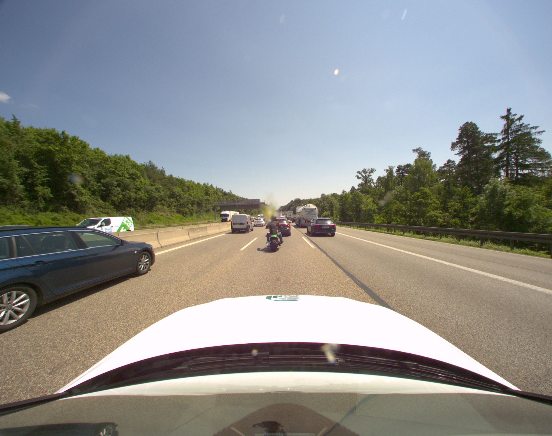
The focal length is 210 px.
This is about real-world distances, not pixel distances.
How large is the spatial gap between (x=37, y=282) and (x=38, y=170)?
44922mm

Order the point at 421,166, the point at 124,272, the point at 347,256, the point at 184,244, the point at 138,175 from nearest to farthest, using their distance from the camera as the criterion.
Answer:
the point at 124,272 → the point at 347,256 → the point at 184,244 → the point at 421,166 → the point at 138,175

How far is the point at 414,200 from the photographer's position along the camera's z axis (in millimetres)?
36890

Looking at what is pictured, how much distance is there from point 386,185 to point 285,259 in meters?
56.6

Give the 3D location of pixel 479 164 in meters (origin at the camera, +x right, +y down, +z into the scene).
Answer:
(43.64, -11.29, 45.25)

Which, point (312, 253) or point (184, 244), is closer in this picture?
point (312, 253)

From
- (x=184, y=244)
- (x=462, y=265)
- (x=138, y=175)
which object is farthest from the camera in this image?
(x=138, y=175)

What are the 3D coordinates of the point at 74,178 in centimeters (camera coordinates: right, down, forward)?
(-3717, -693, 3746)

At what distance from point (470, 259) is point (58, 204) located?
163 feet

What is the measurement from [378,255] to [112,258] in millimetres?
8214

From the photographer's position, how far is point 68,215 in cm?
3368

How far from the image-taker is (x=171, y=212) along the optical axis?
2656 inches

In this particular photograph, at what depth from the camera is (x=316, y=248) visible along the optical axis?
10048 mm

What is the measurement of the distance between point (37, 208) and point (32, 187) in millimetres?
3279

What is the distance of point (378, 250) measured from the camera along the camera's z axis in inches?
360

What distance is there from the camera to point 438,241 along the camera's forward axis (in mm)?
11859

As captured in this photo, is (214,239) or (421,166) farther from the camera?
(421,166)

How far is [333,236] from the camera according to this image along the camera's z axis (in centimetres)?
1611

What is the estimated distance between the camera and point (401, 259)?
23.2 ft

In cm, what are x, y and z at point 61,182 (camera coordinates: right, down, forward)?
(-3507, -546, 3313)

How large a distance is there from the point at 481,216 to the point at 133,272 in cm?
3922

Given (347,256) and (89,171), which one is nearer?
(347,256)

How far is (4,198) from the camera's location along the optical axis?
27.4m
